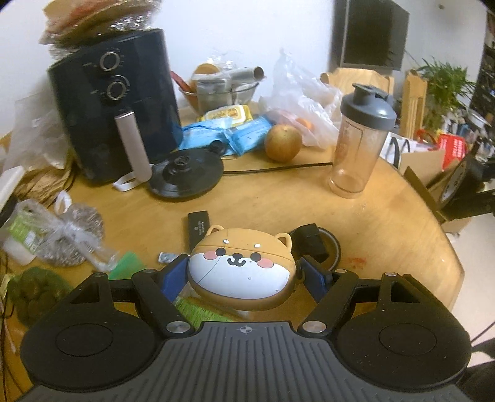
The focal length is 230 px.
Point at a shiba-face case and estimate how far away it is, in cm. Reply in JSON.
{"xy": [242, 269], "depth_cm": 12.3}
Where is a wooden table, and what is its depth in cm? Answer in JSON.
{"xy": [278, 201], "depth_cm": 38.5}
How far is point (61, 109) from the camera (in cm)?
28.7
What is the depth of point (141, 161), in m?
0.36
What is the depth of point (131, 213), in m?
0.37
